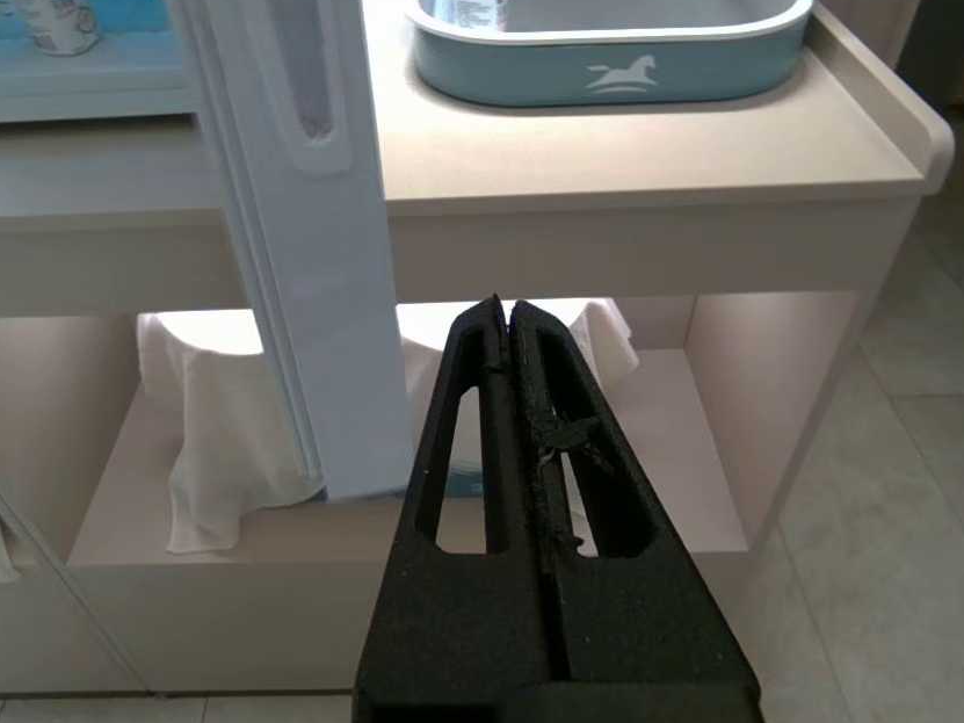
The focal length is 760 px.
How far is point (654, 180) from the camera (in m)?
0.536
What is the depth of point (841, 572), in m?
1.273
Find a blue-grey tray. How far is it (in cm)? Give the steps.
Location: (604, 62)
Opposite edges: (413, 27), (806, 27)
Size in pixels = 806 - 413 = 393 px
Actual size ≈ 31.6 cm
Distance = focal length * actual size / size in pixels = 760 * 31.6 / 393 = 61.1 cm
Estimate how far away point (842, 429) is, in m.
1.455
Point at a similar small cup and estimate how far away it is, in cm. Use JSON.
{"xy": [477, 0], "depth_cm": 63.8}
